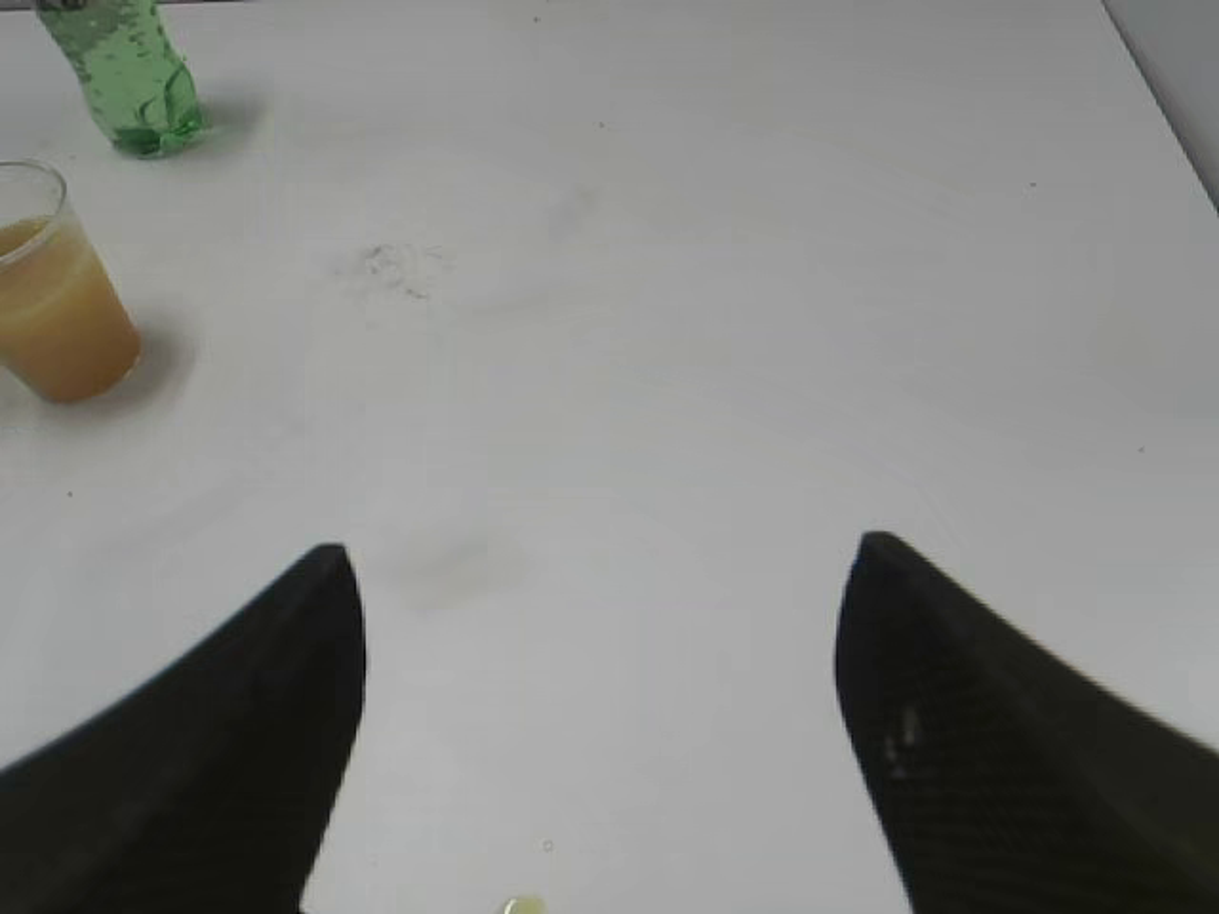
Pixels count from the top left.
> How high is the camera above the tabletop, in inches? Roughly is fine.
13
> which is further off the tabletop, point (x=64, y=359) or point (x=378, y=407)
point (x=64, y=359)
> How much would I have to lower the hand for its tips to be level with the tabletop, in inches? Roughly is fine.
9
